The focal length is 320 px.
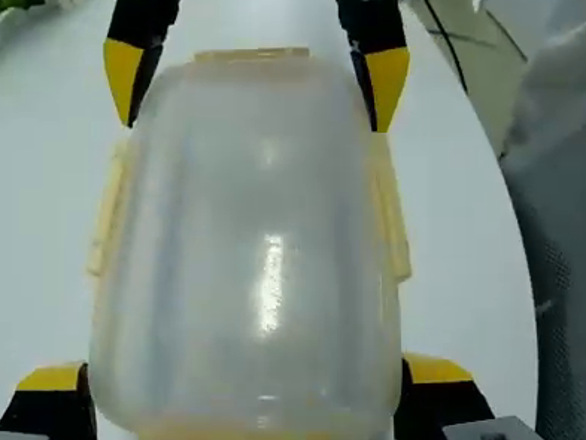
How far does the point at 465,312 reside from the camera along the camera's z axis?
17.3cm

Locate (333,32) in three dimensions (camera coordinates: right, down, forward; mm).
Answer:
(48, -189, 281)

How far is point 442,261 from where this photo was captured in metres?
0.19

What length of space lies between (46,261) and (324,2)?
0.38 m

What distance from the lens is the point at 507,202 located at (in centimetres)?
20.9

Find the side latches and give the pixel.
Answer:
(111, 209)

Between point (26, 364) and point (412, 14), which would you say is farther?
point (412, 14)

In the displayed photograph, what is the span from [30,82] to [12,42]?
0.20 meters

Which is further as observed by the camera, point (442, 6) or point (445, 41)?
point (442, 6)

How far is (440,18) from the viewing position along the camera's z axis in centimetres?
180.1

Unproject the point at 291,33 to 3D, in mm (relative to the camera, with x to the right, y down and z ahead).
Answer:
(5, -184, 275)

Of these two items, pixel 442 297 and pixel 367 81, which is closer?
pixel 367 81

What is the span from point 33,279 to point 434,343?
265 millimetres

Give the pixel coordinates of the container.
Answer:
(249, 261)

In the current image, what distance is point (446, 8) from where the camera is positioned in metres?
1.90

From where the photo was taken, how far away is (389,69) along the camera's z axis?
12.7 centimetres

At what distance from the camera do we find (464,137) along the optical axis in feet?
0.76

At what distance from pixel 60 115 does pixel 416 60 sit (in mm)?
348

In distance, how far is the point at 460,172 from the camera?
216 mm
